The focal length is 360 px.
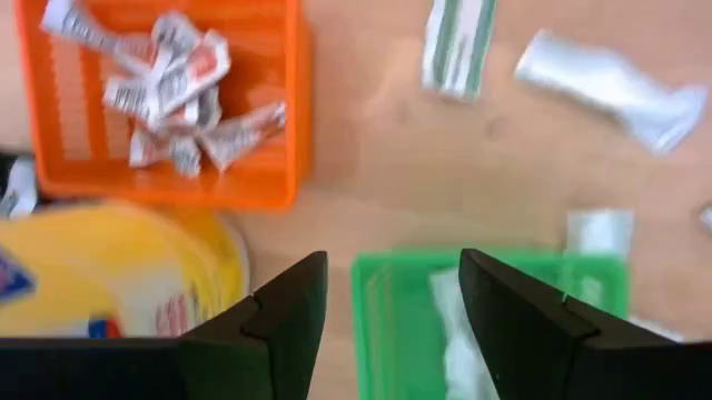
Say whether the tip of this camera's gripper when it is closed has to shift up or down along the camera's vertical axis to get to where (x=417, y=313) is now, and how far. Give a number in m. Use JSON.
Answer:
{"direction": "down", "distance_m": 0.053}

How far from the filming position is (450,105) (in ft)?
0.672

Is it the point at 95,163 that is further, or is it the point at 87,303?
the point at 95,163

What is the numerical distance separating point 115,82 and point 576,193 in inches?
10.88

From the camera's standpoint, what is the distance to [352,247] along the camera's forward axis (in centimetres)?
23.5

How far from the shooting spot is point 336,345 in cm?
24.8

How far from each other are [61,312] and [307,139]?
13.9 cm

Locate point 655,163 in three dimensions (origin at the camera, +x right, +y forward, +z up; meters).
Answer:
(0.153, 0.182, 0.019)

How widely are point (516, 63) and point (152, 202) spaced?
0.214 metres

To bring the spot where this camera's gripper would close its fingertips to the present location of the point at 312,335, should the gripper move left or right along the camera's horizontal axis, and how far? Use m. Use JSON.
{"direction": "left", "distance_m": 0.021}

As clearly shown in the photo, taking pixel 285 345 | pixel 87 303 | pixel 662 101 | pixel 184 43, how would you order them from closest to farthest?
pixel 285 345 → pixel 87 303 → pixel 662 101 → pixel 184 43

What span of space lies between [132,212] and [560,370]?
0.647ft

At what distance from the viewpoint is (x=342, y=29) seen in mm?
215

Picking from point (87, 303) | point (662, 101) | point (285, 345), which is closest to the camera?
point (285, 345)

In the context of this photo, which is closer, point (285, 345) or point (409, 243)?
point (285, 345)

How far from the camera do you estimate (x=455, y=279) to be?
20.9cm

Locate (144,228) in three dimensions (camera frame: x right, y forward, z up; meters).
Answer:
(-0.108, 0.180, -0.014)

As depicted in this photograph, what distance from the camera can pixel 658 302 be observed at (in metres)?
0.193

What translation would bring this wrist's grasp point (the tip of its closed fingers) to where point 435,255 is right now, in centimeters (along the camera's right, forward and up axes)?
(3.6, 10.2, -1.3)

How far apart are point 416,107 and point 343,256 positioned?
0.345 ft

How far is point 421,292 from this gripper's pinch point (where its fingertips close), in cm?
12.4

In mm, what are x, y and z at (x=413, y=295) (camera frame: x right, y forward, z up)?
(35, 225, -59)

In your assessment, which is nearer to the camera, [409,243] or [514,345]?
[514,345]

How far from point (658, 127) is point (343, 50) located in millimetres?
172

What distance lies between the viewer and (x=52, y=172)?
8.16 inches

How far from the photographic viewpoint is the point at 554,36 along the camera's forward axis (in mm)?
185

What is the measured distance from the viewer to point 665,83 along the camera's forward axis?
17.5 cm
